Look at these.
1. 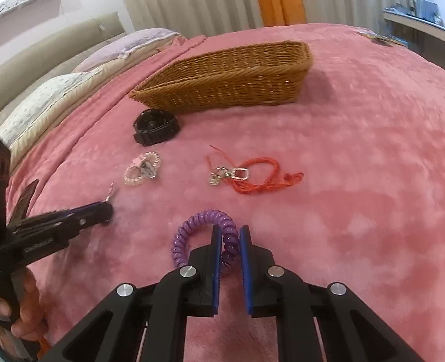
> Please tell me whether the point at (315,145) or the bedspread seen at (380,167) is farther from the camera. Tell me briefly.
The point at (315,145) is the more distant one.
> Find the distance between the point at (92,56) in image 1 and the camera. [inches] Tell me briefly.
Close to 32.3 inches.
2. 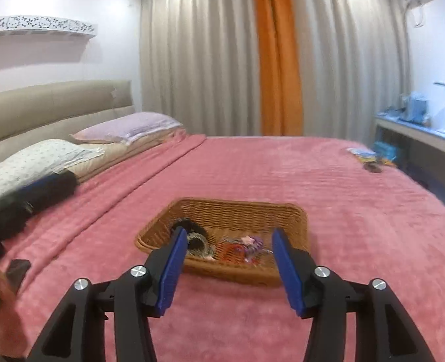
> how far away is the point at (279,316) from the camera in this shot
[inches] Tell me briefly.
Depth: 8.9 inches.
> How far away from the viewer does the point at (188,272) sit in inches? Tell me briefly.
12.8 inches, roughly.
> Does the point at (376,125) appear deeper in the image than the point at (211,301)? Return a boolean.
True
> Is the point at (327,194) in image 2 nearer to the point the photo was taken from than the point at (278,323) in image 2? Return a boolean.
False
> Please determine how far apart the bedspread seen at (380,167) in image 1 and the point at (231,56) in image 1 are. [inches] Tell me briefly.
About 13.4 inches, straight-line.
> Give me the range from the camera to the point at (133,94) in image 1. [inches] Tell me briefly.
About 11.2 inches from the camera.
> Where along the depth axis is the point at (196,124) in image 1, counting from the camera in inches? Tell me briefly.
I'd estimate 10.7 inches.
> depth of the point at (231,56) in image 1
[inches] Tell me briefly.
About 13.9 inches.
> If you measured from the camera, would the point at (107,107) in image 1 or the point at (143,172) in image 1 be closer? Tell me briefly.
The point at (143,172) in image 1 is in front.
